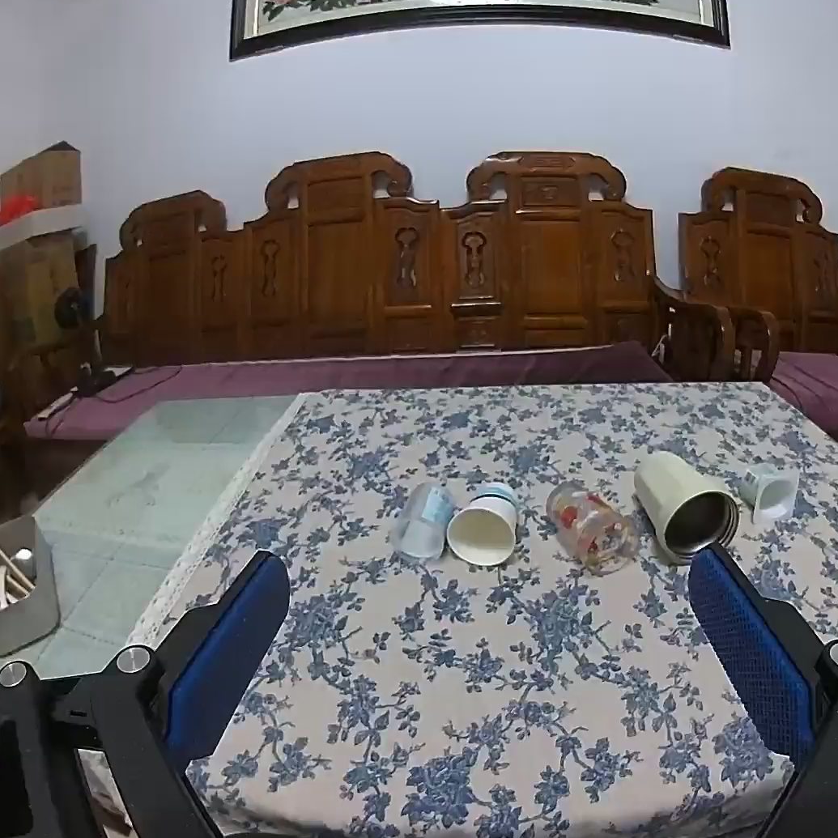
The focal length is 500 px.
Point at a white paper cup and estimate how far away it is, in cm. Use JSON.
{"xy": [480, 532], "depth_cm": 50.4}
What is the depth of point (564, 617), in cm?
43.9
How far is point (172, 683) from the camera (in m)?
0.062
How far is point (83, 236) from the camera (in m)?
1.526
